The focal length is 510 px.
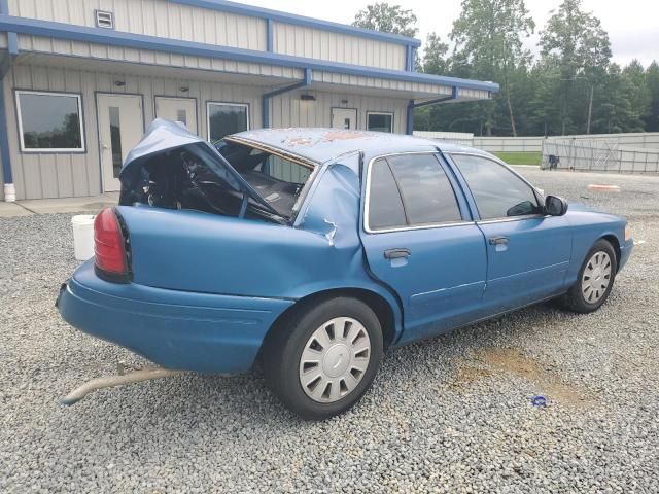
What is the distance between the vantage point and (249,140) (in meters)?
3.64

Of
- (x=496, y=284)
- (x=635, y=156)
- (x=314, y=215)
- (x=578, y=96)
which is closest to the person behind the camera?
(x=314, y=215)

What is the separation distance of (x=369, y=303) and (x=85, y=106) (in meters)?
10.2

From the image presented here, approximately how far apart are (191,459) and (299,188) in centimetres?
158

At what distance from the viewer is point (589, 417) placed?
285cm

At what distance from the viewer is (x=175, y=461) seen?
2.39 metres

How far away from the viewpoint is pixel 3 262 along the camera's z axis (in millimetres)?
5797

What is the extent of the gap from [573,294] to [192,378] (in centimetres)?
322

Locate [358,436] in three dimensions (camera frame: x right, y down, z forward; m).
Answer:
(0.15, 0.98, 2.63)

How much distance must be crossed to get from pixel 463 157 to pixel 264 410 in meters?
2.15

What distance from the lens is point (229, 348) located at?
2.46 metres

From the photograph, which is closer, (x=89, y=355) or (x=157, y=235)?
(x=157, y=235)

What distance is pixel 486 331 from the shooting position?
4.08 metres

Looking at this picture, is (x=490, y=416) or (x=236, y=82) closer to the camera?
(x=490, y=416)

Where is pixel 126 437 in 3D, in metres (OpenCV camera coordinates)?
(-1.03, 0.97, 2.57)

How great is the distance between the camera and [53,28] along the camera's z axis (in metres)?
8.20

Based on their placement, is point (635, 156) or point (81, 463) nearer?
point (81, 463)

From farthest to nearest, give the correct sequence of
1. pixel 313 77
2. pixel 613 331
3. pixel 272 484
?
pixel 313 77 → pixel 613 331 → pixel 272 484

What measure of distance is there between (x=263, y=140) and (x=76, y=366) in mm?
1957

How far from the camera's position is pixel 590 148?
28250mm

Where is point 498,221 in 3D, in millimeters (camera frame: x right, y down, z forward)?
(1176, -175, 3527)

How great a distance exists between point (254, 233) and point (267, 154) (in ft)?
4.02

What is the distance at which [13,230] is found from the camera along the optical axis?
751cm
